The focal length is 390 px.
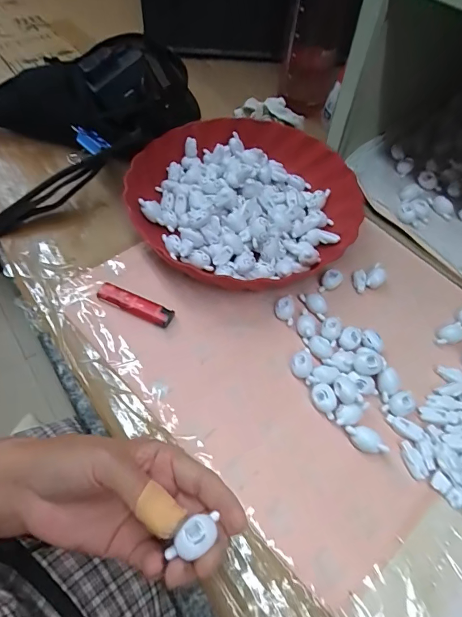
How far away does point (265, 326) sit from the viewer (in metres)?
0.37

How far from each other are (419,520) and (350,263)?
9.37 inches

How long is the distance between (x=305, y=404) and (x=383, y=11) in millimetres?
355

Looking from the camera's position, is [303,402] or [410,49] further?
[410,49]

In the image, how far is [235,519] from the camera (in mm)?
216

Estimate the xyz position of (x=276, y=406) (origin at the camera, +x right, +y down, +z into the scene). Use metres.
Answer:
(0.038, 0.083, 0.331)

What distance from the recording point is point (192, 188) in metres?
0.43

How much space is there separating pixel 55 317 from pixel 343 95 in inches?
14.56

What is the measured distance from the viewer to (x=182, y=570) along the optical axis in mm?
206

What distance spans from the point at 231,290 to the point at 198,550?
0.22 meters

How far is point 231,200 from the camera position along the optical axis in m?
0.42

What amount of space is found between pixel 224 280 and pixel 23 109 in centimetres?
39.2

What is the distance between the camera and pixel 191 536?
20.9 centimetres

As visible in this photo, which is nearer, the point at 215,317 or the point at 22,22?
the point at 215,317

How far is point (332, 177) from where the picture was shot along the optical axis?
0.48m

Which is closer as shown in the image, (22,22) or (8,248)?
(8,248)

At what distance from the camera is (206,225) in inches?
15.81

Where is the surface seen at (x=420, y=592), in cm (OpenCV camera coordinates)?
(12.7, 19.1, 26.1)

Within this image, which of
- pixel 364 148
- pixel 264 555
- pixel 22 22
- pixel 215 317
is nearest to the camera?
pixel 264 555

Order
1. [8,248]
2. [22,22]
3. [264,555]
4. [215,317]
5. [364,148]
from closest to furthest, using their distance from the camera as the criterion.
[264,555], [215,317], [8,248], [364,148], [22,22]

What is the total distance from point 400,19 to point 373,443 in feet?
1.46

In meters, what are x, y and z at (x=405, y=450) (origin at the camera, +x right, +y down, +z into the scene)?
(0.139, 0.113, 0.310)

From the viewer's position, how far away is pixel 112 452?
24.2 cm
